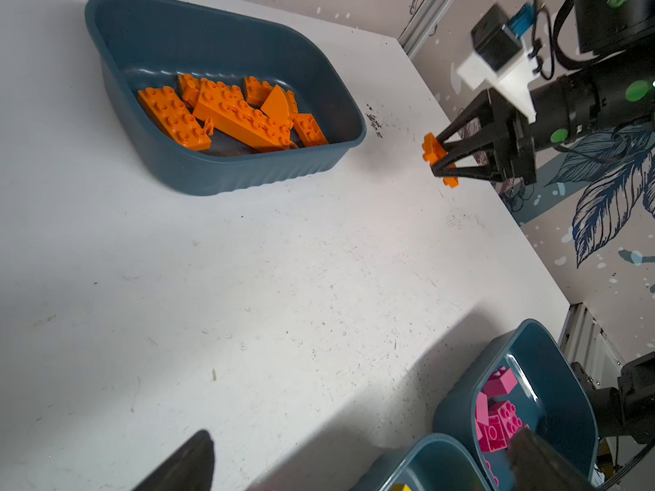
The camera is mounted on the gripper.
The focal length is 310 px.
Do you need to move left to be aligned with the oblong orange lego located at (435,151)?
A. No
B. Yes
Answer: A
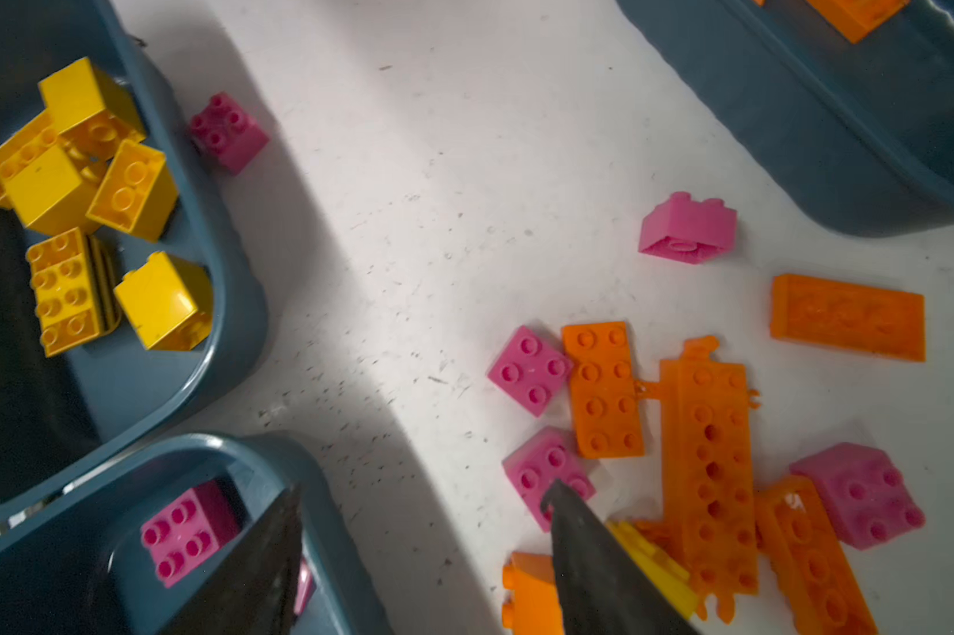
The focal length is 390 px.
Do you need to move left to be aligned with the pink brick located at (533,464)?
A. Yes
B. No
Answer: B
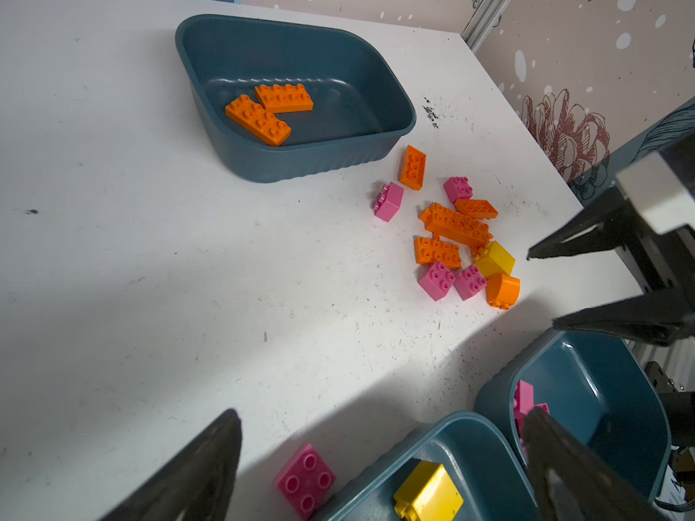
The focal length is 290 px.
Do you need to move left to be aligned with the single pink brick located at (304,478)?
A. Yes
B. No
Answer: A
